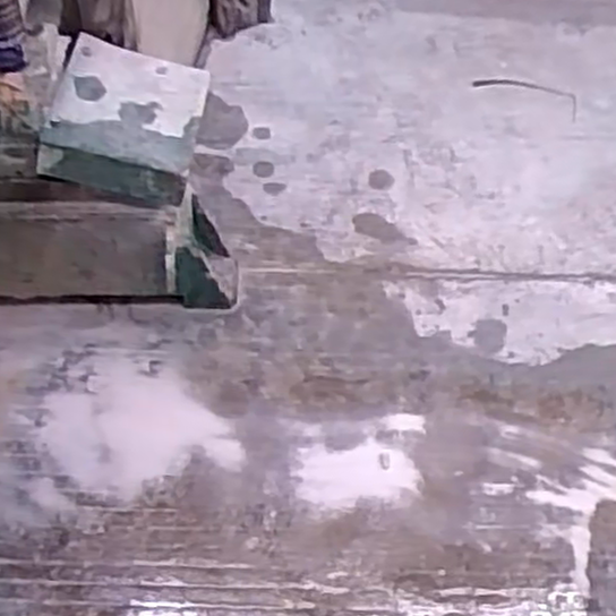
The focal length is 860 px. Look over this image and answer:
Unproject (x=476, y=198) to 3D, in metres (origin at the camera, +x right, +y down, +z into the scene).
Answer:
(0.343, -0.223, 1.758)

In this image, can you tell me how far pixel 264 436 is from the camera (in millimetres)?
1417

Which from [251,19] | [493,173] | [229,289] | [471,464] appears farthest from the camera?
[251,19]

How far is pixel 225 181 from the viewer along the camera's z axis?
173.6 centimetres

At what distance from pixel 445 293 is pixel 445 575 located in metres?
0.537

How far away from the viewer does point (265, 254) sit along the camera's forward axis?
5.339ft

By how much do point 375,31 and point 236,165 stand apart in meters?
0.569

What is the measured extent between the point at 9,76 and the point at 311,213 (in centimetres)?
62.9

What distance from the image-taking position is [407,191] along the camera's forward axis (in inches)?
68.94

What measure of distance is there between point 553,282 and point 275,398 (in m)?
0.592

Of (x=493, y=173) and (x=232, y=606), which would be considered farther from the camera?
(x=493, y=173)

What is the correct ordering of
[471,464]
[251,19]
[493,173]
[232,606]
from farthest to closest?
[251,19], [493,173], [471,464], [232,606]

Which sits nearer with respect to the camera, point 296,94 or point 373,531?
point 373,531

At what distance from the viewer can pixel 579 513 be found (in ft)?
4.502

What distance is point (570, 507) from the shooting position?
1.374 metres

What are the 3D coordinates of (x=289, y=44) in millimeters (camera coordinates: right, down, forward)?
(-44, -615, 2024)

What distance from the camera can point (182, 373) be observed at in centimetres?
147.2

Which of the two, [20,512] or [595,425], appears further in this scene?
[595,425]

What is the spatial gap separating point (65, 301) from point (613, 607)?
1.041m

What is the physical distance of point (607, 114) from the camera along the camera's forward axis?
1.918 meters

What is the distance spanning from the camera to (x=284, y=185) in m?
1.765

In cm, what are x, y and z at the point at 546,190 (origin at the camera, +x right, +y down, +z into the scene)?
(49.1, -24.1, 177.4)

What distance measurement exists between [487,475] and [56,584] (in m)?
0.697
